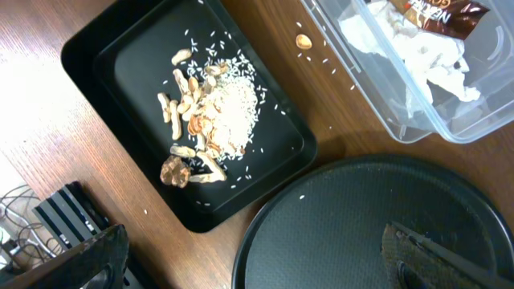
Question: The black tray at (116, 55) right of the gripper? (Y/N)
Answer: N

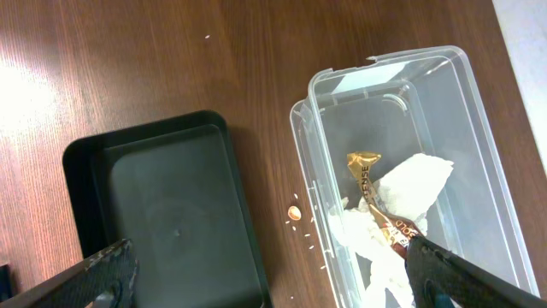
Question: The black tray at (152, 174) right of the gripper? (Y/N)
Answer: N

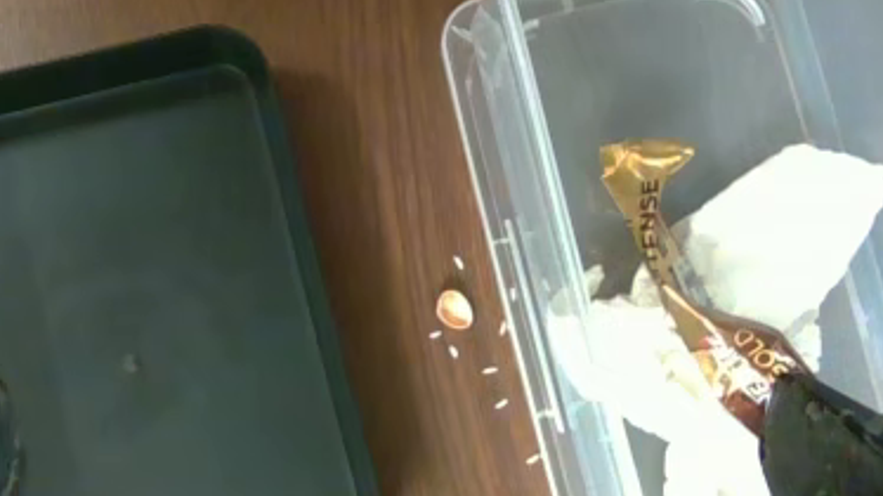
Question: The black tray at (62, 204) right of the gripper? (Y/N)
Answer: N

